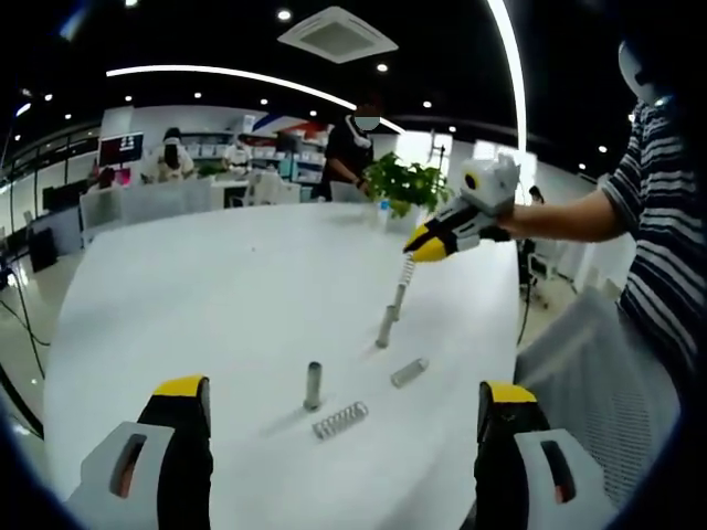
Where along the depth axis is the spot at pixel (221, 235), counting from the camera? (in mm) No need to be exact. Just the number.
629
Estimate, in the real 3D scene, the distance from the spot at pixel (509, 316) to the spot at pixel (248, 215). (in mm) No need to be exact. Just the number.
977
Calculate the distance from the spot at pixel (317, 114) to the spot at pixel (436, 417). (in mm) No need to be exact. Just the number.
5958
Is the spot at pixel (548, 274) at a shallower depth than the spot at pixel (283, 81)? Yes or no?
yes
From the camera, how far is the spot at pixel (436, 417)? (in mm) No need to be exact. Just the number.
193
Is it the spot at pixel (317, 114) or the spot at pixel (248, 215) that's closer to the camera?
spot at pixel (248, 215)
